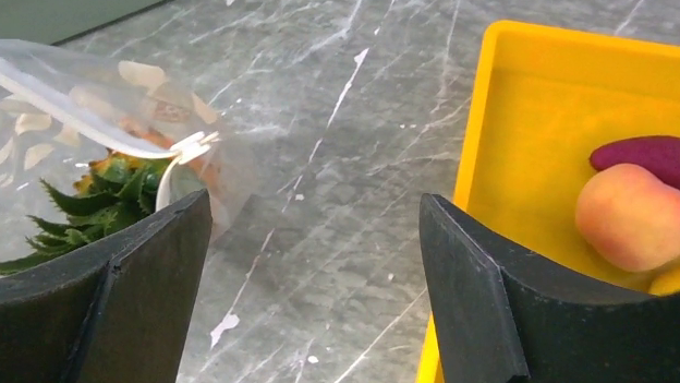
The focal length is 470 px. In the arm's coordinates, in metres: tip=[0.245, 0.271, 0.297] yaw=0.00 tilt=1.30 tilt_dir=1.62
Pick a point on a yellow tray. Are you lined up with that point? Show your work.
Yellow tray: at (577, 91)
Where the gripper would land if lowered straight down: (378, 302)
Error right in the picture ≈ 0.199 m
Error up in the picture ≈ 0.192 m
Picture right, in the arm's axes = (cos(yaw), sin(yaw)) = (cos(0.00), sin(0.00)) = (1.000, 0.000)
Picture up, in the arm's axes = (-sin(yaw), cos(yaw)) = (0.000, 1.000)
Move = error right * picture right + error up * picture up = 0.199 * (1.000, 0.000) + 0.192 * (0.000, 1.000) = (0.199, 0.192) m
New position = tip + move = (0.245, 0.271) + (0.199, 0.192) = (0.444, 0.463) m
Distance to move = sqrt(0.199^2 + 0.192^2) = 0.277 m
Lined up (within 0.02 m)? 0.277 >= 0.02, so no
